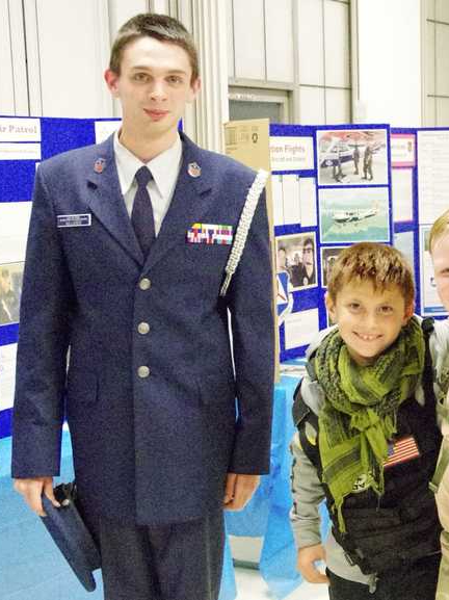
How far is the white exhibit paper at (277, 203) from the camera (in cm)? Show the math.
Edge pixels: (276, 174), (279, 225)
True span ≈ 17.9 cm
Apparent span = √((279 - 276)² + (225 - 174)²) = 51 px
Focal length ≈ 860 px
Distance = focal length × true span / apparent span = 860 × 17.9 / 51 = 301.8 cm
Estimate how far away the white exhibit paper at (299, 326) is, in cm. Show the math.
Edge pixels: (301, 311), (301, 346)
True span ≈ 13.4 cm
Apparent span = 346 - 311 = 35 px
Distance = focal length × true span / apparent span = 860 × 13.4 / 35 = 329.3 cm
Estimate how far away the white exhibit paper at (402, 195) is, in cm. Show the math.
Edge pixels: (402, 168), (402, 222)
True span ≈ 21.8 cm
Apparent span = 222 - 168 = 54 px
Distance = focal length × true span / apparent span = 860 × 21.8 / 54 = 347.2 cm
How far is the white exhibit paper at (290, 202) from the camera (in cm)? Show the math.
Edge pixels: (290, 174), (292, 224)
True span ≈ 17.6 cm
Apparent span = √((292 - 290)² + (224 - 174)²) = 50 px
Distance = focal length × true span / apparent span = 860 × 17.6 / 50 = 302.7 cm
